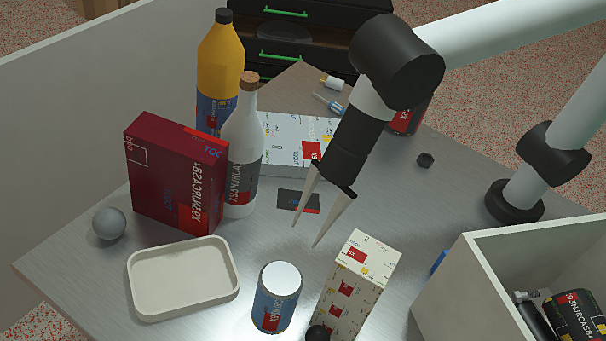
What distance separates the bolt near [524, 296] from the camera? Around 79.5 centimetres
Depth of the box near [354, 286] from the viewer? Around 66.6 centimetres
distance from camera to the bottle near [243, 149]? Around 78.1 centimetres
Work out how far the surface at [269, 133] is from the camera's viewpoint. Around 104.4 centimetres
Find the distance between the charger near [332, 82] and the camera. Around 124.0 centimetres
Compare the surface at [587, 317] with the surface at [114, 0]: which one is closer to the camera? The surface at [587, 317]
